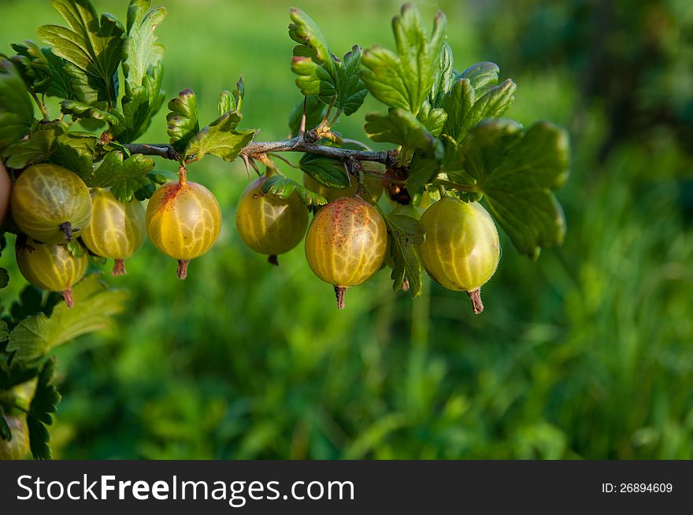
The true width of the ripe gooseberry at column 460, row 246 is 18 mm.
The estimated distance from the ripe gooseberry at column 460, row 246 to the green leaf at column 520, row 179 is 24 mm.
The span of the ripe gooseberry at column 460, row 246 along its longest direction is 27 mm.
